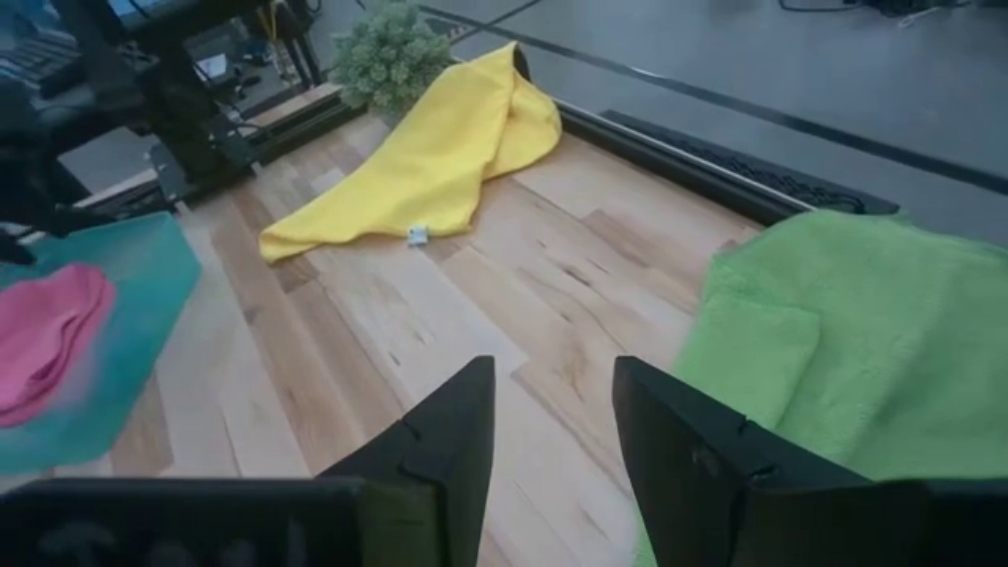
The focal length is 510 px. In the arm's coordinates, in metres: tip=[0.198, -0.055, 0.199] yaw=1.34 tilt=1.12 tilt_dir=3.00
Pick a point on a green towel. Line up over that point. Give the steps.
Green towel: pixel (852, 347)
Going straight down, the gripper lands: below the picture
Gap right in the picture ≈ 0.173 m
Gap up in the picture ≈ 0.132 m
Picture right, in the arm's axes = (cos(yaw), sin(yaw)) = (cos(1.34), sin(1.34)) = (0.229, 0.973)
Picture up, in the arm's axes = (-sin(yaw), cos(yaw)) = (-0.973, 0.229)
Move = gap right * picture right + gap up * picture up = 0.173 * (0.229, 0.973) + 0.132 * (-0.973, 0.229) = (-0.089, 0.199) m
Target = tip + move = (0.198, -0.055) + (-0.089, 0.199) = (0.109, 0.144) m
Distance to move = sqrt((-0.089)^2 + 0.199^2) = 0.218 m
Already lined up (within 0.02 m)? 0.218 >= 0.02, so no
